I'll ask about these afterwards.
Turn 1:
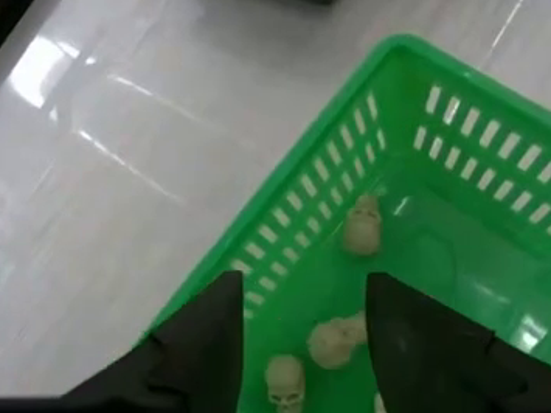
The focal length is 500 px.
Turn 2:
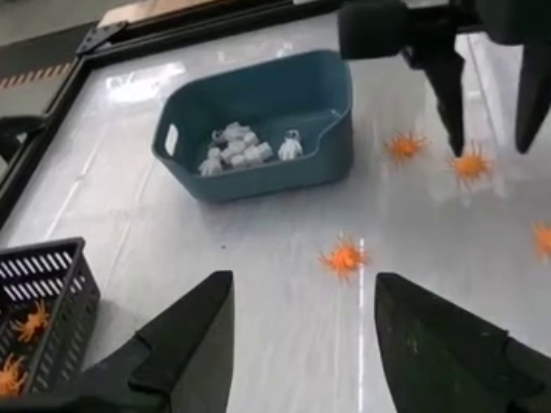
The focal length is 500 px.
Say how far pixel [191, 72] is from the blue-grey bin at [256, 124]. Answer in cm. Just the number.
16

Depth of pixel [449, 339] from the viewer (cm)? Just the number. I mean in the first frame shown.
7

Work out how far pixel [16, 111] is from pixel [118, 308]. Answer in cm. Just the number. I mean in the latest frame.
257

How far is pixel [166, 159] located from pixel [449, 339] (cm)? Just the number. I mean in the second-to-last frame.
18

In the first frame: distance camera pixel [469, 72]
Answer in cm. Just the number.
15

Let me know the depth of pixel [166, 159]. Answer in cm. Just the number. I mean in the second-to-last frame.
23

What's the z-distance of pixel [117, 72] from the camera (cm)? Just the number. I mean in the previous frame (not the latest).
25

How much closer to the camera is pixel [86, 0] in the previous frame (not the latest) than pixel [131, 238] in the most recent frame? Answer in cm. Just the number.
15

